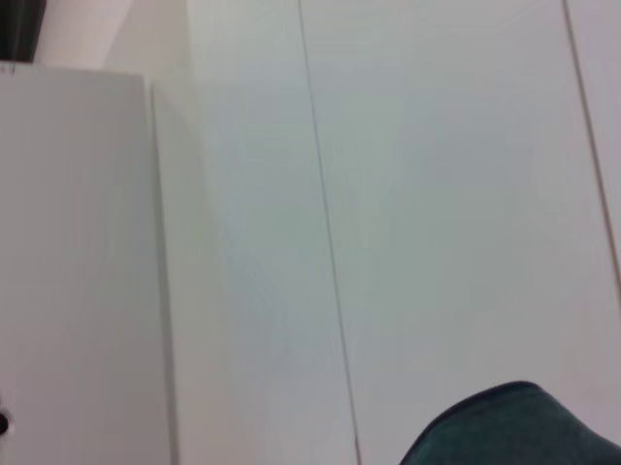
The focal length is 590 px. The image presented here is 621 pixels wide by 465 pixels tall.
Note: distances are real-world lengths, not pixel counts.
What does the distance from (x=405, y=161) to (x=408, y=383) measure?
22.6cm

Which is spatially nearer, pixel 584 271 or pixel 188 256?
pixel 584 271

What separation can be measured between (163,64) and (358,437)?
33.16 inches

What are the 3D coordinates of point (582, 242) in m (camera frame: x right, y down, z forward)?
(0.196, 0.007, 0.437)

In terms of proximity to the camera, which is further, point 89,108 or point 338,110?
point 89,108

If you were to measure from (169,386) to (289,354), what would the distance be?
0.499 metres

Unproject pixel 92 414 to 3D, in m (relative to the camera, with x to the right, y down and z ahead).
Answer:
(-0.423, 0.341, 1.120)

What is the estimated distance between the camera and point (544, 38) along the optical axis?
1.490 ft

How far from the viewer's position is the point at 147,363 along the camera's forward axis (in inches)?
46.68

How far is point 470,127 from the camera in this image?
0.520m

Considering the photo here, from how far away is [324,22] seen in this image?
2.296 ft

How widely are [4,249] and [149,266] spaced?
0.266 metres

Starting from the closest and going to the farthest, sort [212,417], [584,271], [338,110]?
[584,271] → [338,110] → [212,417]

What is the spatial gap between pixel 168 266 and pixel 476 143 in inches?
32.72

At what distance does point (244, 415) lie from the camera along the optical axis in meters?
0.925

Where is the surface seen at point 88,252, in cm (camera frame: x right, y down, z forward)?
(-45.1, 3.7, 116.9)

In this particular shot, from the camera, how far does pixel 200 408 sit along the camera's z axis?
3.539 feet

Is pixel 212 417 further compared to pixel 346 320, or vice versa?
pixel 212 417

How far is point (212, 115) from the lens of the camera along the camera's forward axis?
98.5 centimetres

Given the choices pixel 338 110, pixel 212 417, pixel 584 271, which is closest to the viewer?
pixel 584 271

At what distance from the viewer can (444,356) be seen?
55.9 cm

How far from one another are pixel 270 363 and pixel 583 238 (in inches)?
20.57

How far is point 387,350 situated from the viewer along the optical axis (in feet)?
2.063
